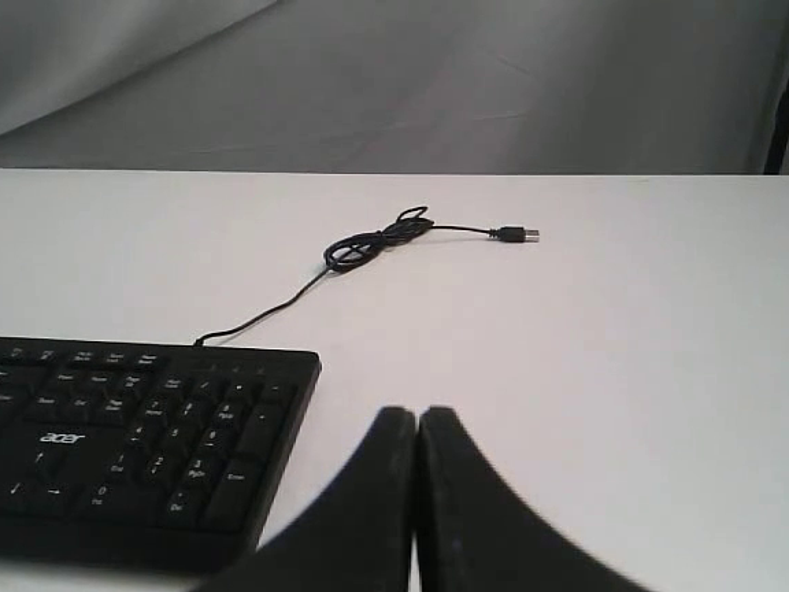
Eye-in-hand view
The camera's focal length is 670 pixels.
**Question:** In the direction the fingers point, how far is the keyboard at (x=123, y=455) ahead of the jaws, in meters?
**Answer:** 0.180 meters.

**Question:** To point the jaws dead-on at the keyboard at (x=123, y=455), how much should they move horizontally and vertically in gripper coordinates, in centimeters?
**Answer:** Left: 13.5 centimeters, down: 10.9 centimeters.

